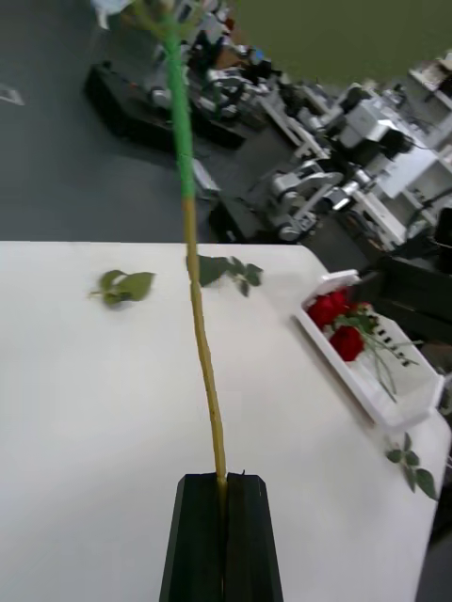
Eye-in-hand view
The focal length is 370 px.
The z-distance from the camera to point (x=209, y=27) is 2.39m.
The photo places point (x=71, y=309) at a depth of 0.50m.
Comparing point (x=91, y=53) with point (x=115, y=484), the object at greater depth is point (x=91, y=53).
